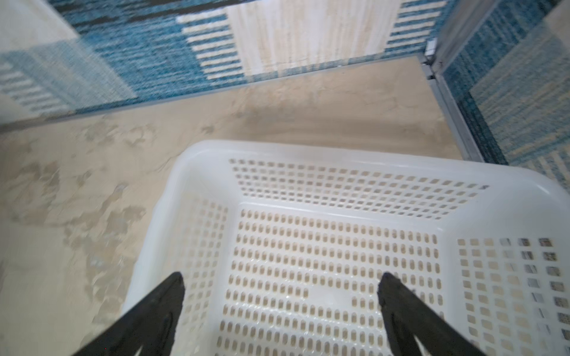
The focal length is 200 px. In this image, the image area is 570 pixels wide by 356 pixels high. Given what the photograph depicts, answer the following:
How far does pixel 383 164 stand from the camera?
0.19m

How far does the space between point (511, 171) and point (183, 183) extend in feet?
0.98

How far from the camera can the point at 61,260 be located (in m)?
0.29

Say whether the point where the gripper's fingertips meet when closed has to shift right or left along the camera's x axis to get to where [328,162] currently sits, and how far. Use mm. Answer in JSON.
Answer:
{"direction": "right", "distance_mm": 47}

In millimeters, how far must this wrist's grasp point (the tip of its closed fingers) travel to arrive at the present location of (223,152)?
147

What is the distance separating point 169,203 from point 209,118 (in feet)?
0.64

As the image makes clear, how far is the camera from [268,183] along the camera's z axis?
0.24m

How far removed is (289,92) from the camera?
0.35 meters

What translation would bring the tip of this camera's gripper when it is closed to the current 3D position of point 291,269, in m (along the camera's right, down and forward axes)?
(0.013, 0.063, 0.164)

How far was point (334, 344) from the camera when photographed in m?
0.23

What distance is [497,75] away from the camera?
0.949 ft

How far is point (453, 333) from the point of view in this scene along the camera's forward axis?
0.06 m

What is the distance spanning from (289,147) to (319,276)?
16.0cm

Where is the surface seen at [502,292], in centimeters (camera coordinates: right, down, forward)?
(21.1, 10.5, 19.1)

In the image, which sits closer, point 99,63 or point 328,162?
point 328,162

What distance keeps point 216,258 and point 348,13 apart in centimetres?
37.6

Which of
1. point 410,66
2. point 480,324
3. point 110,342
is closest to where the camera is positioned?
point 110,342

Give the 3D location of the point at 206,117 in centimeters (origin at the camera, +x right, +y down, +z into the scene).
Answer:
(-13.1, -9.5, 34.7)

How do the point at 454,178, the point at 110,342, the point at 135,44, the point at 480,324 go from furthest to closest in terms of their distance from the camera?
the point at 135,44, the point at 480,324, the point at 454,178, the point at 110,342

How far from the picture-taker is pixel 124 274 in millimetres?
277

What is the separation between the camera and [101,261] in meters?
0.28

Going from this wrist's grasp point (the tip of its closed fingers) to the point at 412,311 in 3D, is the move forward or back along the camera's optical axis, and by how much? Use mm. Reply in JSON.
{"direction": "back", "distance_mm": 22}

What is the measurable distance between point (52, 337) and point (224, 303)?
9.01 inches

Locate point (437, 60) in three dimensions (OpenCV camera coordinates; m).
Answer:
(0.278, -0.194, 0.357)

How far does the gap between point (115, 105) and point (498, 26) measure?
0.63 m

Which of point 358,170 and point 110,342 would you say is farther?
point 358,170

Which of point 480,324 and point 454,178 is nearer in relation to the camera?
point 454,178
